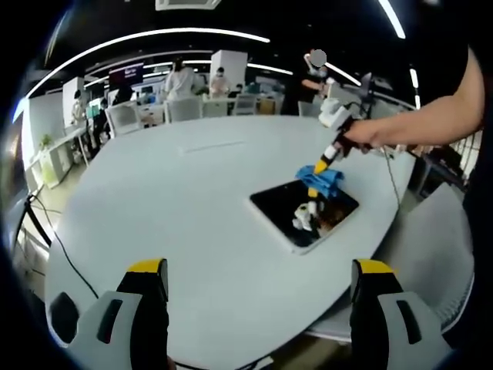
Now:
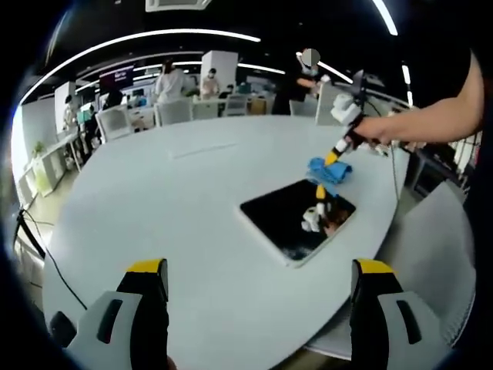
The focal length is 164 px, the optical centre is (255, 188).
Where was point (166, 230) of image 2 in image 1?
[177, 217]
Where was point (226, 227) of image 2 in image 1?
[235, 217]
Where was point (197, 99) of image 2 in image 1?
[207, 98]
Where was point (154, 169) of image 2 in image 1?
[165, 162]
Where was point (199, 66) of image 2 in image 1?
[208, 65]
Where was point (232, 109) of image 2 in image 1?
[241, 108]
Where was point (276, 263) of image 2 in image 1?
[281, 250]
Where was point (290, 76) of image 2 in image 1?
[297, 77]
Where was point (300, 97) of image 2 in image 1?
[308, 98]
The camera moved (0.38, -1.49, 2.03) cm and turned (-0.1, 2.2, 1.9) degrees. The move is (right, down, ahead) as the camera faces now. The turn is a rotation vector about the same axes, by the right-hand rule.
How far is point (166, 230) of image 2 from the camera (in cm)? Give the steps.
Same point in image 1: (177, 217)
Lens distortion: too large to triangulate
Estimated depth ≈ 25.8 cm
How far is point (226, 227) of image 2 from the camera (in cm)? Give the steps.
Same point in image 1: (235, 217)
Lens distortion: small
Corrected for the turn = (235, 217) rotated by (0.1, -2.2, -1.9) degrees = (230, 218)
Parallax in y = 218 - 227 = -9 px, too small to triangulate
Estimated depth ≈ 28.0 cm
